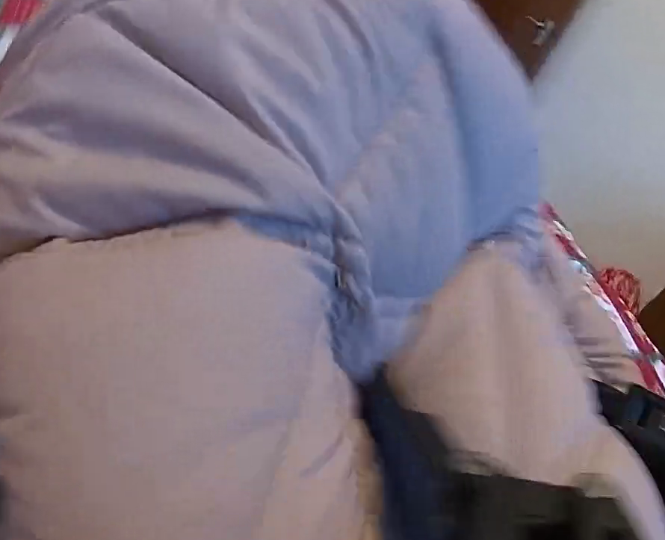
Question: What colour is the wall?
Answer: The wall is white or off-white.

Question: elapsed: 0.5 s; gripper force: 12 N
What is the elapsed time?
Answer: 0.5 s

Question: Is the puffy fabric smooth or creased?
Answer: It is creased, with deep folds and seams.

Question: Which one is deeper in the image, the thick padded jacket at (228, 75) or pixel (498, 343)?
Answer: Pixel (498, 343)

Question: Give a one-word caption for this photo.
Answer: Padding

